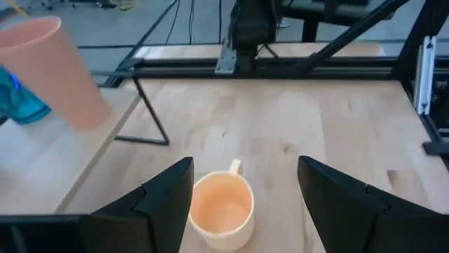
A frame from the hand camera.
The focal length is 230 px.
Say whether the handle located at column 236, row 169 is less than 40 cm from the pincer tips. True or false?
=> true
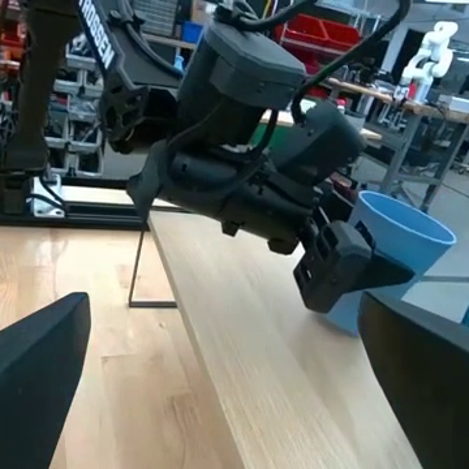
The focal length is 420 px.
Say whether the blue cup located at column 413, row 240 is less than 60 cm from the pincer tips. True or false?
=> true
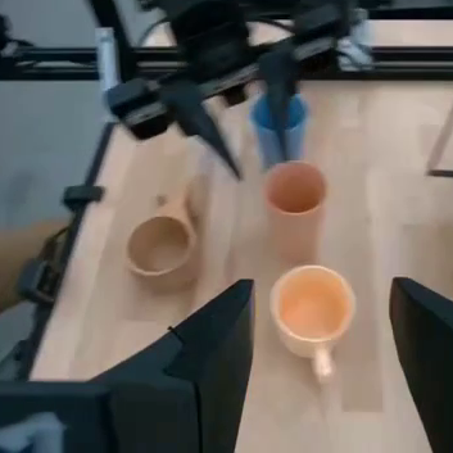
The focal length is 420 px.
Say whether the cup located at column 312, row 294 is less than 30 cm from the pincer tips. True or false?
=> false
